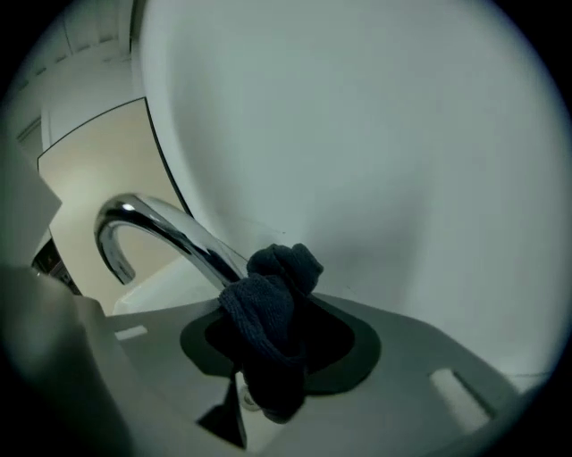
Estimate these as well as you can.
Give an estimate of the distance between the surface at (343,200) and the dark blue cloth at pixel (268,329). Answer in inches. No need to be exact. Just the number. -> 4
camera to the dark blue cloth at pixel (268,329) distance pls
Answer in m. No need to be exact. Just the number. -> 0.07
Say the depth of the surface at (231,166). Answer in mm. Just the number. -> 149
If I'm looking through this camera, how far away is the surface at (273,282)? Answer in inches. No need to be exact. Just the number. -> 3
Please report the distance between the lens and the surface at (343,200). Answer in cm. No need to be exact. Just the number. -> 8
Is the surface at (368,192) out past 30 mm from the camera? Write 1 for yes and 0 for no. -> 1
